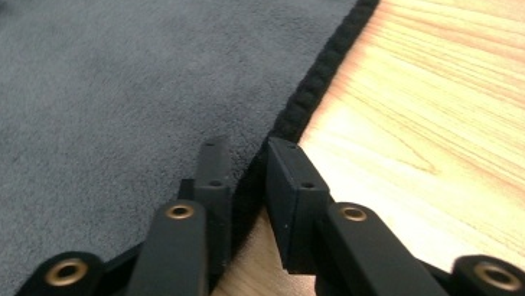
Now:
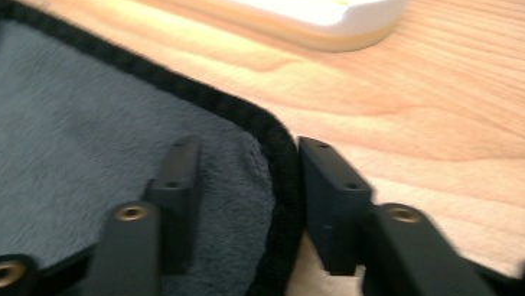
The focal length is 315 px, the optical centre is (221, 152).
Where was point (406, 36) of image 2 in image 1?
out of view
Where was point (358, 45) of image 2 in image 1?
out of view
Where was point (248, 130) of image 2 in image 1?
moved
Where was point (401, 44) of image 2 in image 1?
out of view
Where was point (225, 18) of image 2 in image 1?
out of view
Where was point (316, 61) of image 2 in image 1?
out of view
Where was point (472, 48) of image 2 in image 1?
out of view
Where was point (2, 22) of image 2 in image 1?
out of view
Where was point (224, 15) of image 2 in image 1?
out of view
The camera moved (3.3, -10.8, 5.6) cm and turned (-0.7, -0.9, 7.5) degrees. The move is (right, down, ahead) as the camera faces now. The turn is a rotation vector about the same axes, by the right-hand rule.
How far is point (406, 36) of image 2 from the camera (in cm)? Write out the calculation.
In image 1: out of view, so can't triangulate
Depth by eye ≈ 14.1 cm
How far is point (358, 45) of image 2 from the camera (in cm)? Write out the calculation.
In image 1: out of view, so can't triangulate
Depth by eye ≈ 13.7 cm
